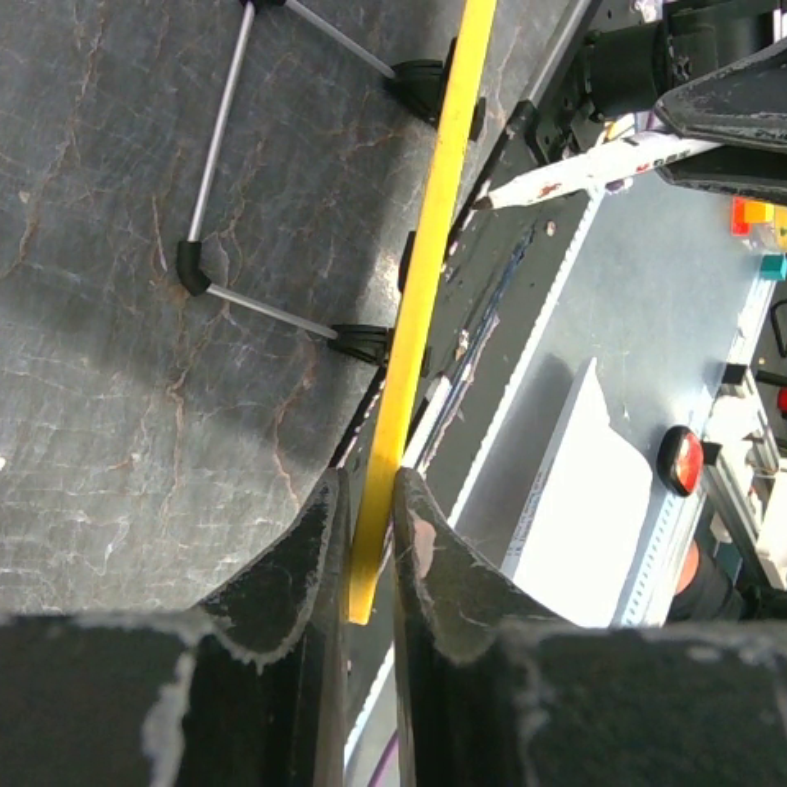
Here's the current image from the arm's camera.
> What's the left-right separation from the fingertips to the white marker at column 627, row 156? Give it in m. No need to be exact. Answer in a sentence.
To line the gripper up with the white marker at column 627, row 156, it needs to move 0.07 meters to the right.
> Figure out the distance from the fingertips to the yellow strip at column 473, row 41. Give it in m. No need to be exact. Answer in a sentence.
The Euclidean distance from the gripper fingertips to the yellow strip at column 473, row 41 is 0.09 meters.
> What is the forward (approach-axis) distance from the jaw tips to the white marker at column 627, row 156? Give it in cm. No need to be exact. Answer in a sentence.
Along the tool axis, the white marker at column 627, row 156 sits beyond the tool tip by 8 centimeters.
